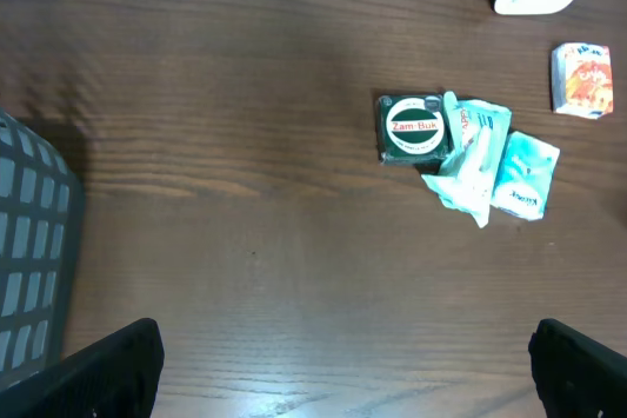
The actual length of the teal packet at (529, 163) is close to 3 inches.
